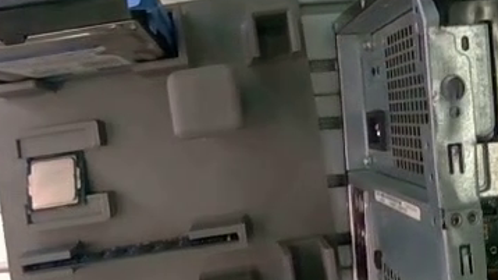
* **the small silver chip width, estimated:** 1.3in.
* **distance from camera to the small silver chip:** 14.1in.
